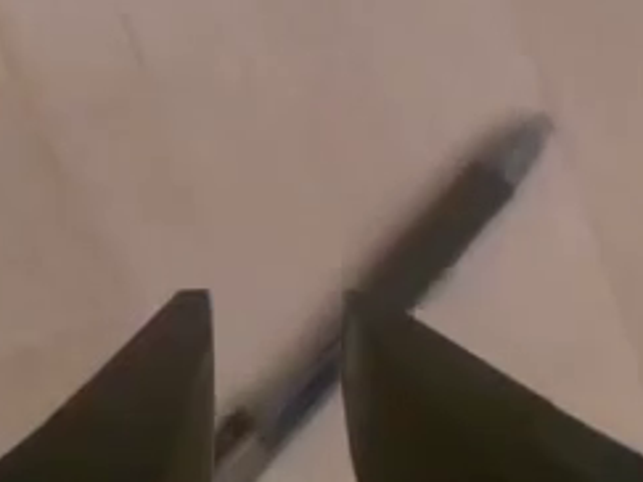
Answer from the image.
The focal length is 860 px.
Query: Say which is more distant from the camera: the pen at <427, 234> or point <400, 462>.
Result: pen at <427, 234>
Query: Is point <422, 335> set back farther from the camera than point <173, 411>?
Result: yes
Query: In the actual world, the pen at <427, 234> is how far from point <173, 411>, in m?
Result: 0.120
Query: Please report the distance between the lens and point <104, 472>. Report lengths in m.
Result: 0.060
